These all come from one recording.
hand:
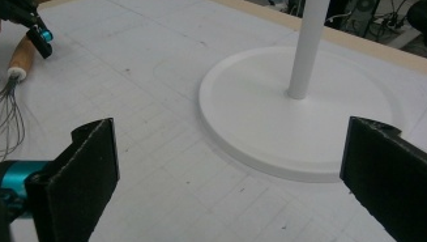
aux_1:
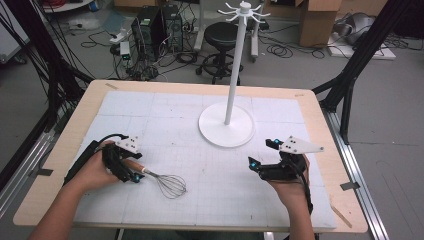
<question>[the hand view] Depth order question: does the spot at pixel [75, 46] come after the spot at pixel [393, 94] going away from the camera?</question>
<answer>Yes.</answer>
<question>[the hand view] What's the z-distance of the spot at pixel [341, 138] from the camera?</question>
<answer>Around 25.6 cm.</answer>
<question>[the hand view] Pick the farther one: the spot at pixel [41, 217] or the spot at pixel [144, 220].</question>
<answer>The spot at pixel [144, 220].</answer>
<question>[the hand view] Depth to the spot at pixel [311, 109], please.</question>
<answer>Around 28.6 cm.</answer>
